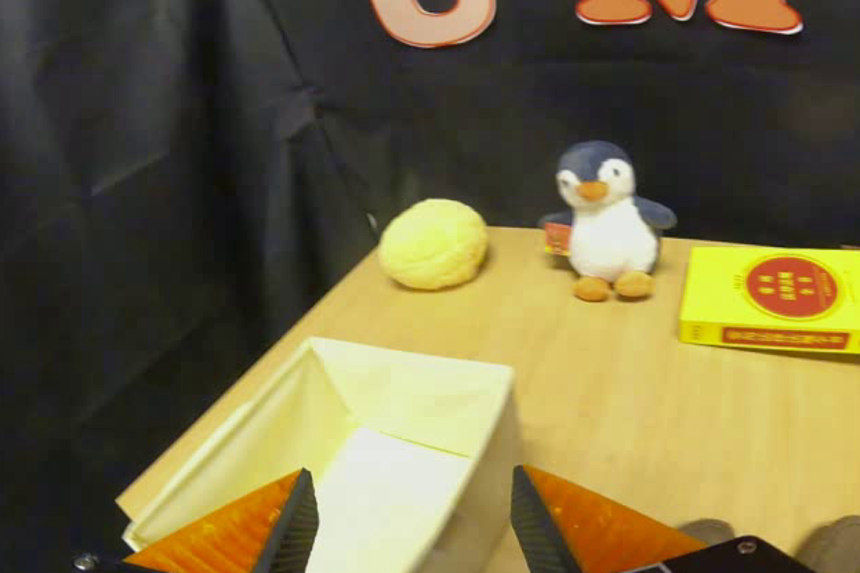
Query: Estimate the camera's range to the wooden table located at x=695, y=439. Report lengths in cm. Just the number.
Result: 35.8
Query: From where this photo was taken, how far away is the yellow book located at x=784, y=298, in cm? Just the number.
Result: 39.2
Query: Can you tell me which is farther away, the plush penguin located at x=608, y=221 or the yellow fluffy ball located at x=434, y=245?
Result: yellow fluffy ball
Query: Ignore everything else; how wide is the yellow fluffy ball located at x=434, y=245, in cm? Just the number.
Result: 16.9
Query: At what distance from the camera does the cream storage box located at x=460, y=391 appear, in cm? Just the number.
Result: 34.6
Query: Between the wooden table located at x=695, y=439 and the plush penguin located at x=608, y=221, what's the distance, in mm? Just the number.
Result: 337
